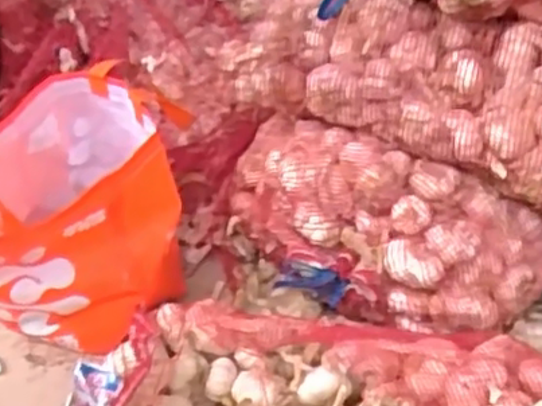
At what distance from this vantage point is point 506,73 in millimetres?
761

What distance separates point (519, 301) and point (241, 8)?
579 mm

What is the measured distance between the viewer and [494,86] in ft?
2.51

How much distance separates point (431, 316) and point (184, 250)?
0.33 metres

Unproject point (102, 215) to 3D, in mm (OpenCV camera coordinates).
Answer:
(-175, 13, 814)

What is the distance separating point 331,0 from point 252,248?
35.0 centimetres

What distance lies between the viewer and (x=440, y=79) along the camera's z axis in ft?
2.55

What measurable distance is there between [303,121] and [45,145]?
11.87 inches

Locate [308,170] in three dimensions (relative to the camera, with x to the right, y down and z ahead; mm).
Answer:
(41, -36, 861)

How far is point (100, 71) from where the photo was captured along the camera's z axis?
2.951 feet

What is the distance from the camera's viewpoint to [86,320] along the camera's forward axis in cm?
87.6

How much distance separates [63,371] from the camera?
87.6 centimetres

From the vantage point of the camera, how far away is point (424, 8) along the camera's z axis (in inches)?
32.54

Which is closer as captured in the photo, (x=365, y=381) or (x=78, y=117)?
(x=365, y=381)

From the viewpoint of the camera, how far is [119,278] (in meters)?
0.86

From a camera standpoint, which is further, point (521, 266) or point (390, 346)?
point (521, 266)

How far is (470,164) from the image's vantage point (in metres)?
0.80

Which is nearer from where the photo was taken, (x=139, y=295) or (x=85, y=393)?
(x=85, y=393)

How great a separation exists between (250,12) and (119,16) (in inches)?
7.65

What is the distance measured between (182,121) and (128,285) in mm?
209

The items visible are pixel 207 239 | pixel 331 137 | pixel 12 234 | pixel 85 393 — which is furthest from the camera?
pixel 207 239

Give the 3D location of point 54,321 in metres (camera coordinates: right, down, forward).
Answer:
(-0.241, 0.132, 0.870)

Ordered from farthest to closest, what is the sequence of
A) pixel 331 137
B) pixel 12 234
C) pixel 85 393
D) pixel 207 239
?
pixel 207 239 → pixel 331 137 → pixel 12 234 → pixel 85 393
